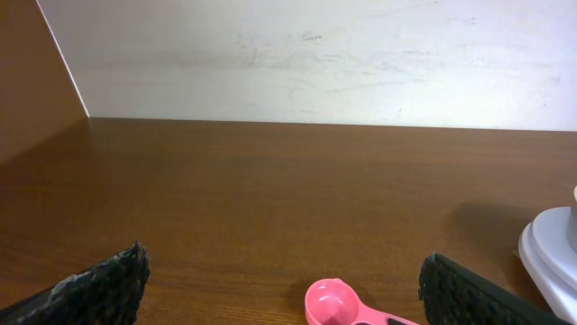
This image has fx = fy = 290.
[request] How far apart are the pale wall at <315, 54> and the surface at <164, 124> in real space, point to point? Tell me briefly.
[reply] 35.0 cm or so.
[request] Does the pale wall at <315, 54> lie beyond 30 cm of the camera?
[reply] Yes
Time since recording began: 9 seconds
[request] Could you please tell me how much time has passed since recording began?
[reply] It has been 9 seconds since recording began.
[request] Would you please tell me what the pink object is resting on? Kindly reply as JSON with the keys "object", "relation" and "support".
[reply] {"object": "pink object", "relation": "on", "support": "brown surface"}
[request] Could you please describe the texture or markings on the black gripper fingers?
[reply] The black gripper fingers have a ridged, ribbed-looking texture.
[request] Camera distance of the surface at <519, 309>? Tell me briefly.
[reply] Approximately 6.1 cm.
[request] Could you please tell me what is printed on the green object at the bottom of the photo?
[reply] It's pink, with no visible print.
